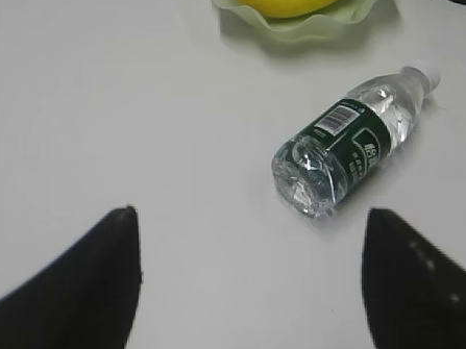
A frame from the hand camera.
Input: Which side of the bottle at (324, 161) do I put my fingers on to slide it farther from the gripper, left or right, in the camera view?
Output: left
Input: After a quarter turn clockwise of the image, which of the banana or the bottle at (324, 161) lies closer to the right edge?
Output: the banana
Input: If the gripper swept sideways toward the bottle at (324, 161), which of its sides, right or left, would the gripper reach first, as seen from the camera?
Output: left
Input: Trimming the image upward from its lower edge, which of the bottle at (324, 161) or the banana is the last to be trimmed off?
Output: the banana
